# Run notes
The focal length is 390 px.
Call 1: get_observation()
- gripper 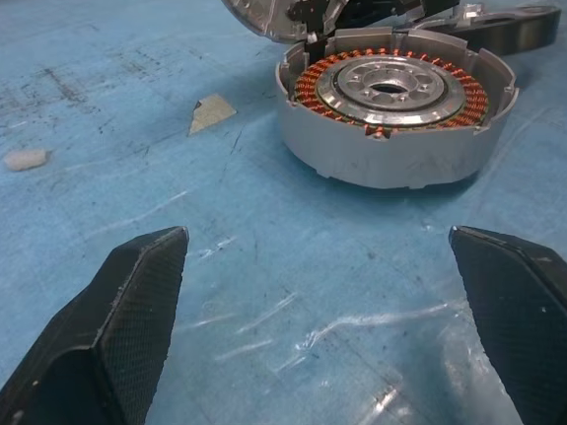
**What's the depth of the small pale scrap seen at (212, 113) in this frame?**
0.198 meters

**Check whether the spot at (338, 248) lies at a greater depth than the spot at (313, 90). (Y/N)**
N

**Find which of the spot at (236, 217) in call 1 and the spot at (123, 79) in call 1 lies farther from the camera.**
the spot at (123, 79) in call 1

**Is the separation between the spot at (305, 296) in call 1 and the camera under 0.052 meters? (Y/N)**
N

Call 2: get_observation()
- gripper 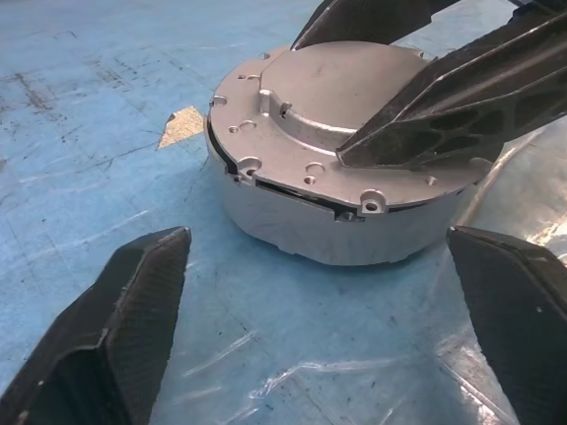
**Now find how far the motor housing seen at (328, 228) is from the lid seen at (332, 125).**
0.028 meters

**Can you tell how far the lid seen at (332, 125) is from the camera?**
0.105 meters

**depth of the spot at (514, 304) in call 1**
0.077 meters

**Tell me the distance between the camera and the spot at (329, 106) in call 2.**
0.112 meters

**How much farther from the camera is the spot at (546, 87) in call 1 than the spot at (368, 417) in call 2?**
0.116 meters

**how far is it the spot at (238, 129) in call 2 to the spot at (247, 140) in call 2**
0.006 meters

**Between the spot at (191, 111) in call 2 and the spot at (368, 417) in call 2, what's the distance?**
0.158 meters

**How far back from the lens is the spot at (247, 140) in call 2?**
0.113 meters

